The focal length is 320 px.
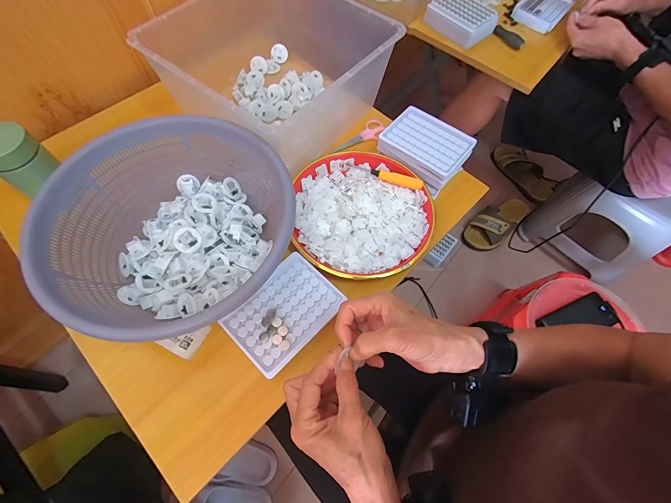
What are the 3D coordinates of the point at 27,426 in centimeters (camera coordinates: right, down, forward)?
(-75.6, 42.9, 79.0)

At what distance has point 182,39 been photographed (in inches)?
25.03

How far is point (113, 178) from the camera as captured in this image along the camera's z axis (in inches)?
17.14

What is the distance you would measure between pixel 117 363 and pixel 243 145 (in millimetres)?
318

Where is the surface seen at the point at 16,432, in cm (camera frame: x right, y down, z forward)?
(-77.0, 43.7, 77.6)

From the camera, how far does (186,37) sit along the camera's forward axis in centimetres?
63.7

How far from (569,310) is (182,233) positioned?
2.432 feet

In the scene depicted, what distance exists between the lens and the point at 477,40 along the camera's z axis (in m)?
0.695

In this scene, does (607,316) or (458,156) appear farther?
(607,316)

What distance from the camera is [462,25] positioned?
2.211ft

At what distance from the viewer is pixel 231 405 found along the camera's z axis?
0.378m

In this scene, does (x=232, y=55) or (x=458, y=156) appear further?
(x=232, y=55)

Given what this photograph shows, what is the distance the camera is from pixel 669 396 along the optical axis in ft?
0.643

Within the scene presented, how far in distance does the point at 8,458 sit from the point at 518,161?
148.2 centimetres

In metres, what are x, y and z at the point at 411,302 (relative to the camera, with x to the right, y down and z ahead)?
(0.225, 0.149, 0.949)

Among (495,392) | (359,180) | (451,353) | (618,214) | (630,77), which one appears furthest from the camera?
(618,214)

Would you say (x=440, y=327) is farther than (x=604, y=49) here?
No

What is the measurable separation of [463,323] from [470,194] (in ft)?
1.809

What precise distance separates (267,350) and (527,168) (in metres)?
1.159

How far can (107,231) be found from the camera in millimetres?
446

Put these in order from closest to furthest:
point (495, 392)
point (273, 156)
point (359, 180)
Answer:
1. point (495, 392)
2. point (273, 156)
3. point (359, 180)

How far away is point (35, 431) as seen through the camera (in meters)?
0.795

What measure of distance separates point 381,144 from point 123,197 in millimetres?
395
